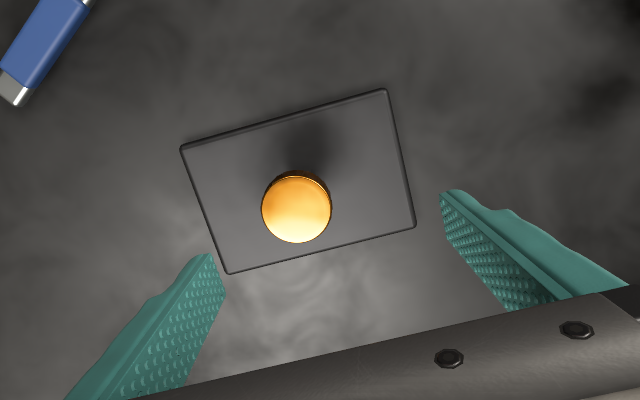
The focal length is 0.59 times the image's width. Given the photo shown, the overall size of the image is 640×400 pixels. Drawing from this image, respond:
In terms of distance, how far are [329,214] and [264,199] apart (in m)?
0.033

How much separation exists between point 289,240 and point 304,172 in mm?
36

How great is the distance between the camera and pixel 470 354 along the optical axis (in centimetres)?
6.3

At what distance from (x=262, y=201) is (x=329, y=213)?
0.112ft

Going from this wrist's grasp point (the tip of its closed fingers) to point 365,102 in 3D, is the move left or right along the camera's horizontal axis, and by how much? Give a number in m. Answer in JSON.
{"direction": "right", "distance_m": 0.022}

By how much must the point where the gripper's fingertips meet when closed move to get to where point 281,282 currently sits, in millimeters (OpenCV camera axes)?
(-30, 34, 77)

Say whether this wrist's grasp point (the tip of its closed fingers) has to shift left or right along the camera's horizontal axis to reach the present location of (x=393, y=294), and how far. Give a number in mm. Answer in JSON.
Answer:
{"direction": "right", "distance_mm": 47}

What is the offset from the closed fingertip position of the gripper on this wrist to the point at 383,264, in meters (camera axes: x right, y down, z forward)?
(0.039, 0.021, 0.073)

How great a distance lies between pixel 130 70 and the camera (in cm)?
22.4

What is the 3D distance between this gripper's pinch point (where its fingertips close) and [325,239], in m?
0.059

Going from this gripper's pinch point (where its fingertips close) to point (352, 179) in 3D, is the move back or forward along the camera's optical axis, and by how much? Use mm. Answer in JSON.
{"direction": "forward", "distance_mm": 49}

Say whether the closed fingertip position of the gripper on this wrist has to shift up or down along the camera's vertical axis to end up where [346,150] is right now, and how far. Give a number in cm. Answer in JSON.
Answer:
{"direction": "up", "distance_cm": 5.2}

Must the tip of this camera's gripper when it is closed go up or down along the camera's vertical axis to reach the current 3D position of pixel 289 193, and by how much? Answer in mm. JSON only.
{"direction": "up", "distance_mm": 25}

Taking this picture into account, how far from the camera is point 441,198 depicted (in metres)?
0.173

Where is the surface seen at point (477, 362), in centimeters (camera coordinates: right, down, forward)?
(2.5, 2.6, 6.1)

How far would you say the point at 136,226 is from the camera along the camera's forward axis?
25.0 cm

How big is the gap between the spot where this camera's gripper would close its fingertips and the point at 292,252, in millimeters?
67

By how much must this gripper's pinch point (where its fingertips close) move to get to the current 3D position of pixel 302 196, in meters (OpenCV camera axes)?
(-0.013, -0.024, 0.006)

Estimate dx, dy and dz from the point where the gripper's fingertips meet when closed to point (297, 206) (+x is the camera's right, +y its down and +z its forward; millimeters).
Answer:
(-15, -19, 7)

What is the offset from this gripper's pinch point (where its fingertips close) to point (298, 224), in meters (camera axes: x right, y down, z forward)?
(-0.015, -0.010, 0.010)
